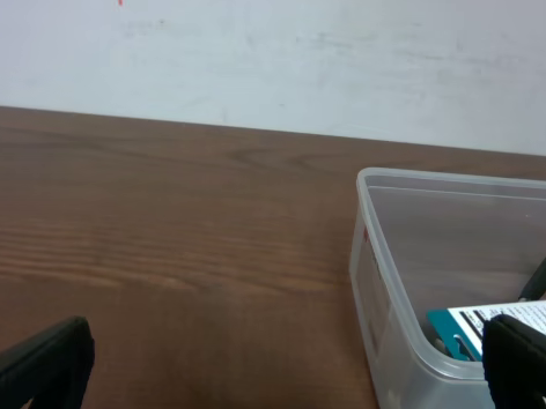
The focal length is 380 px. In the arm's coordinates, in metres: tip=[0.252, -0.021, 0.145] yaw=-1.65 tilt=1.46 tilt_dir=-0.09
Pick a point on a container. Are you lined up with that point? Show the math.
Container: at (456, 235)
Spot straight below the gripper: below the image
Offset right in the image ≈ 0.166 m
Offset up in the image ≈ 0.223 m
Image right, in the arm's axes = (cos(yaw), sin(yaw)) = (cos(-1.65), sin(-1.65)) = (-0.079, -0.997)
Image up, in the arm's axes = (-sin(yaw), cos(yaw)) = (0.997, -0.079)
Move = offset right × image right + offset up × image up = 0.166 × (-0.079, -0.997) + 0.223 × (0.997, -0.079) = (0.209, -0.183) m
Target = tip + move = (0.252, -0.021) + (0.209, -0.183) = (0.461, -0.204) m
Length of the move = √(0.209² + (-0.183)²) = 0.278 m
Lined up (within 0.02 m)? 0.278 ≥ 0.02, so no
